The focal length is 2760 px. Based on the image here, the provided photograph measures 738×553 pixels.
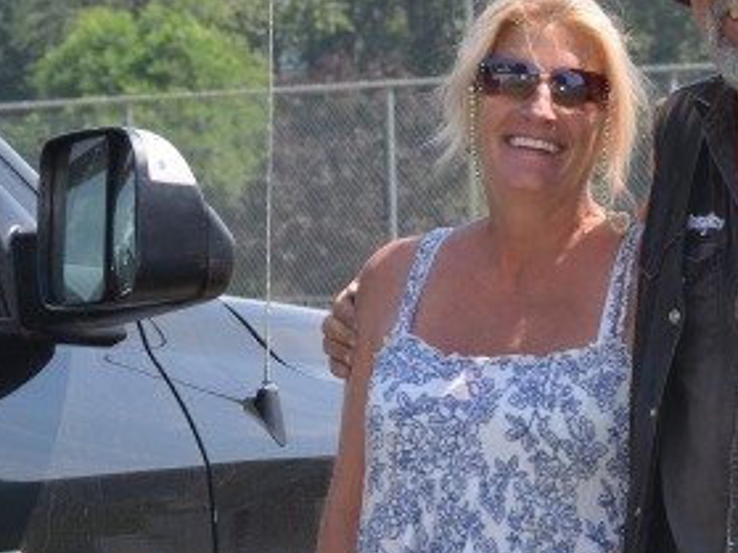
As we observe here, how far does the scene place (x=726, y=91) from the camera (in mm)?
3253

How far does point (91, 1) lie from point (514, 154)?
107 ft

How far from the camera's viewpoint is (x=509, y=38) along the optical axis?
3442mm

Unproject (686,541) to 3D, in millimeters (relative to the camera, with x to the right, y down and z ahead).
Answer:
(353, 294, 3059)

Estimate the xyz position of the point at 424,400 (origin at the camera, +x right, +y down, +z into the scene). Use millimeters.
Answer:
(67, 149, 3319)

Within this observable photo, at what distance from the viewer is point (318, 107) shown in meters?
19.1

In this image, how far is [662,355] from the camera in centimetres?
312

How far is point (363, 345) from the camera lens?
3519 millimetres

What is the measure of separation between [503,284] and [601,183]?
0.19 m

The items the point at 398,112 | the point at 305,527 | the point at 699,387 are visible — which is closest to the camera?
the point at 699,387

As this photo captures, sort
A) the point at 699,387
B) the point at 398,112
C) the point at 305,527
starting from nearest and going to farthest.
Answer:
the point at 699,387, the point at 305,527, the point at 398,112

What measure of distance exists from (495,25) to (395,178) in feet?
50.5

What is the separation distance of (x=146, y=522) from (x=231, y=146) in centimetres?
1572

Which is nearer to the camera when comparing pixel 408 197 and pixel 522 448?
pixel 522 448

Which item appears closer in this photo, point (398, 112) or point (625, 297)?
point (625, 297)

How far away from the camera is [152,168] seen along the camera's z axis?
3370 millimetres

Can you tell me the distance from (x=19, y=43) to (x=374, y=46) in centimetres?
443

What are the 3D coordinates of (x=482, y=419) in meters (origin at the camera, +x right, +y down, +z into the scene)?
(0.13, 0.17, 3.27)

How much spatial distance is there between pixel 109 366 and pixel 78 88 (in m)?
24.5

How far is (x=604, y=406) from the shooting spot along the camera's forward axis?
3.23 m

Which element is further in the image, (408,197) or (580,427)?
(408,197)

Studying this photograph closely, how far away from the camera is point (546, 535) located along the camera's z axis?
326 cm

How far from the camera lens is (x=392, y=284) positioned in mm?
3534
